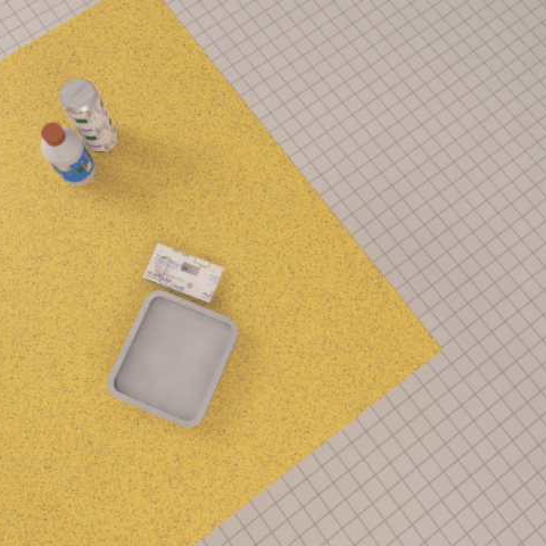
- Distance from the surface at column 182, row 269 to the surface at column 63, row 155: 24 cm
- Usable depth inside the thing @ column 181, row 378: 2 cm
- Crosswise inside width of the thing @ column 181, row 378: 13 cm
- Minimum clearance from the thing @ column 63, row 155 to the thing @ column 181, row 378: 22 cm
